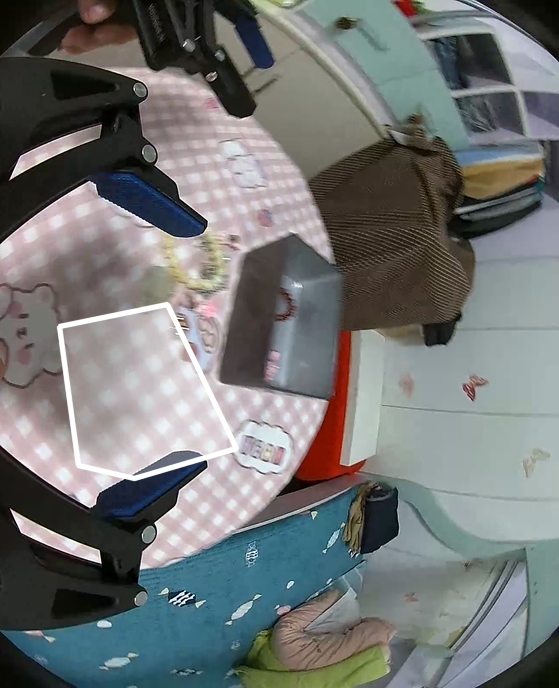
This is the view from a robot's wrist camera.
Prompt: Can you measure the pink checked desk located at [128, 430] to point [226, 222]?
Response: 22.4cm

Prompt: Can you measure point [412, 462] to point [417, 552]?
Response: 53.3cm

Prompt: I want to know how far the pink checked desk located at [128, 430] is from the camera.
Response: 18.1cm

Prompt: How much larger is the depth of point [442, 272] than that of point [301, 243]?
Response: 40.0cm

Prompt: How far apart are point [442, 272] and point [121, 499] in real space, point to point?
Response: 82.3cm

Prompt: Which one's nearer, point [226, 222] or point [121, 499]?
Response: Point [121, 499]

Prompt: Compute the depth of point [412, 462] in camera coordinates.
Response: 111.1cm

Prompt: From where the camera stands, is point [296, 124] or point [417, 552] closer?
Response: Point [296, 124]

